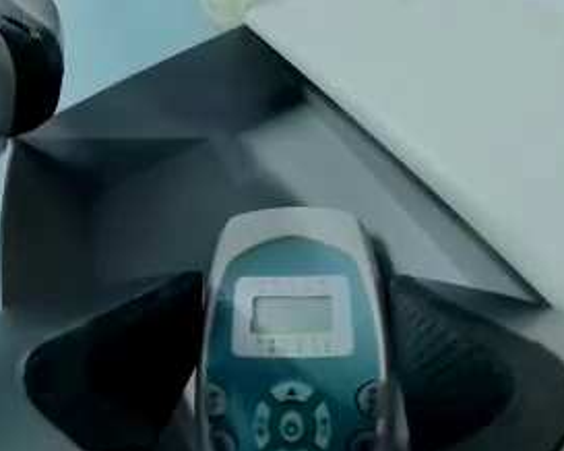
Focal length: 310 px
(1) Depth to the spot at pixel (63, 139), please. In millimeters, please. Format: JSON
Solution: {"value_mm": 121}
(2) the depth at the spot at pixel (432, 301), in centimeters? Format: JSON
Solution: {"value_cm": 8}
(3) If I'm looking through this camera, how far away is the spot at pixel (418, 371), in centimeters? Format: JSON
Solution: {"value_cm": 8}
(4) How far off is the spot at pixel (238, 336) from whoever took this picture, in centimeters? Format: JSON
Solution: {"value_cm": 9}
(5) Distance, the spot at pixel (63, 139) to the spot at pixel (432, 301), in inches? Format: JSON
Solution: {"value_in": 6}
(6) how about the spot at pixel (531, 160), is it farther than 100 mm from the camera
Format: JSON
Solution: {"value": false}
